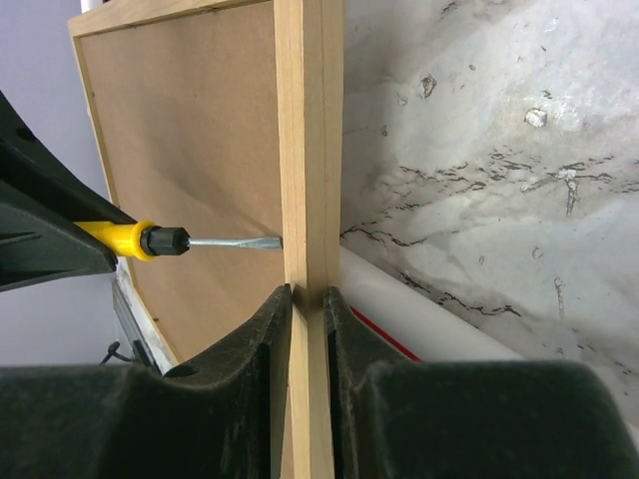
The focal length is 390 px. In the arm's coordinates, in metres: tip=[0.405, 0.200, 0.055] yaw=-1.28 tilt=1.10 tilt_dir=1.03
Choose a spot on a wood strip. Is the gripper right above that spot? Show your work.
Wood strip: at (310, 25)
Where the gripper would land: (307, 293)
Gap right in the image: about 0.021 m
Gap up in the image: about 0.087 m
Image right, in the arm's axes = (cos(yaw), sin(yaw)) = (cos(-1.28), sin(-1.28)) = (0.287, -0.958)
Image up, in the arm's axes = (-sin(yaw), cos(yaw)) = (0.958, 0.287)
Move = gap right * image right + gap up * image up = 0.021 * (0.287, -0.958) + 0.087 * (0.958, 0.287) = (0.089, 0.005) m
New position = tip + move = (0.405, 0.200) + (0.089, 0.005) = (0.494, 0.205) m
Length of the move = sqrt(0.089^2 + 0.005^2) = 0.089 m
Lined up (within 0.02 m)? 0.089 >= 0.02, so no
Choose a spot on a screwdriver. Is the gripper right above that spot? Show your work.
Screwdriver: at (143, 239)
Where the gripper would land: (307, 293)
Gap right in the image: about -0.070 m
Gap up in the image: about 0.017 m
Image right, in the arm's axes = (cos(yaw), sin(yaw)) = (cos(-1.28), sin(-1.28)) = (0.287, -0.958)
Image up, in the arm's axes = (-sin(yaw), cos(yaw)) = (0.958, 0.287)
Move = gap right * image right + gap up * image up = -0.070 * (0.287, -0.958) + 0.017 * (0.958, 0.287) = (-0.004, 0.072) m
New position = tip + move = (0.405, 0.200) + (-0.004, 0.072) = (0.401, 0.272) m
Length of the move = sqrt((-0.004)^2 + 0.072^2) = 0.072 m
Lined up (within 0.02 m)? 0.072 >= 0.02, so no
